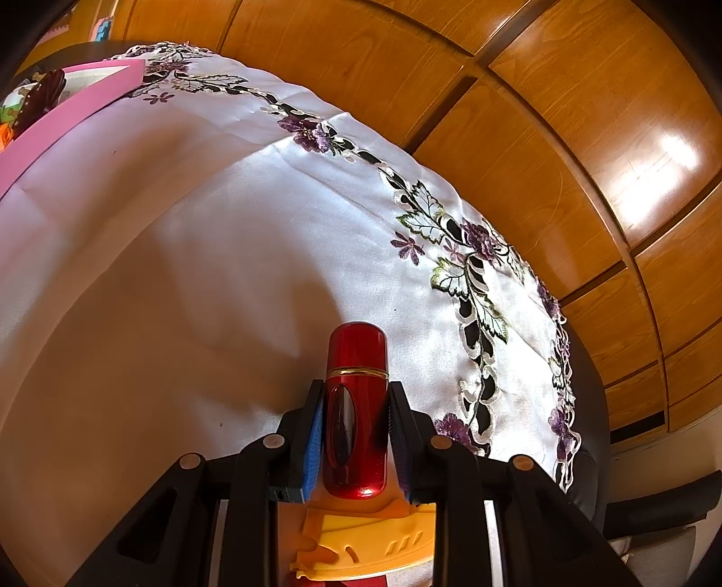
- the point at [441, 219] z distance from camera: 9.9 inches
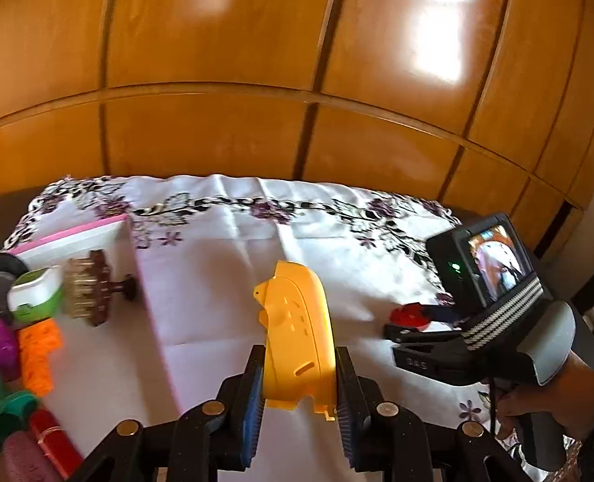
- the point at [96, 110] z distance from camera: 15.0 inches
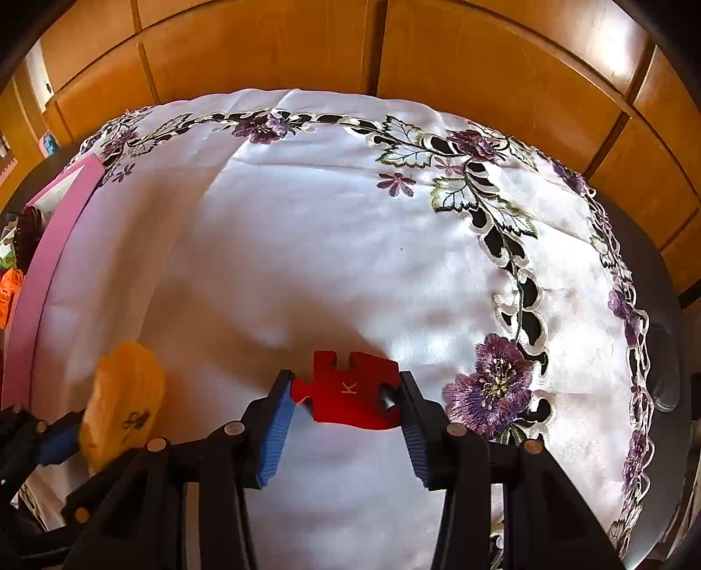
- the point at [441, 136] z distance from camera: 8.5 inches
